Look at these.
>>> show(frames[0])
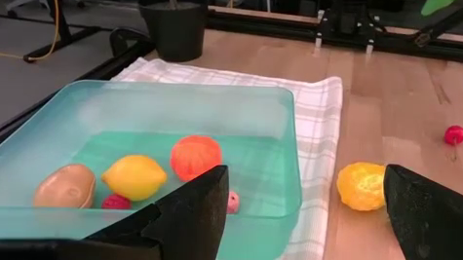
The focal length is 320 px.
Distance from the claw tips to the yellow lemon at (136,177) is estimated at 0.221 metres.
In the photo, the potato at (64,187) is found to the left of the gripper.
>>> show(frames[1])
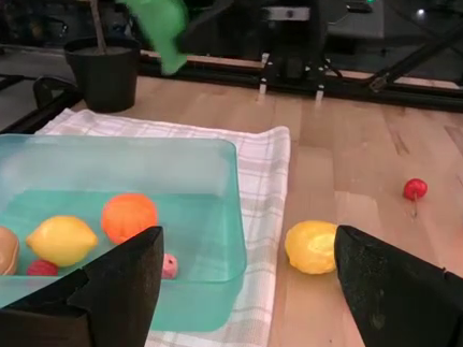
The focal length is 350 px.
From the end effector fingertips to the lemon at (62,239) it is 0.221 metres.
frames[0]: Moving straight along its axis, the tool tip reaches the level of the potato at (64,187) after 0.131 metres.
